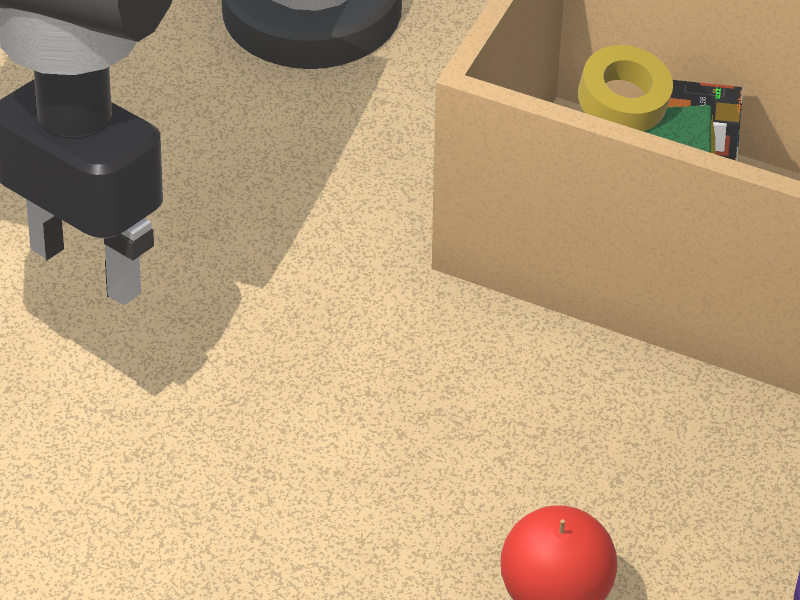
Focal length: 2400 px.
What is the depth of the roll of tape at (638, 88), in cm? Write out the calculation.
Real size: about 5.7 cm
Opposite edges: (583, 71), (669, 98)
Size in pixels = sqrt((669 - 583)^2 + (98 - 71)^2) = 90 px
Depth = focal length * real size / size in pixels = 2400 * 5.7 / 90 = 152.0 cm
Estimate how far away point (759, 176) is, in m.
1.424
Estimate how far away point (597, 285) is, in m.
1.543
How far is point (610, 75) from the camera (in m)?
1.548
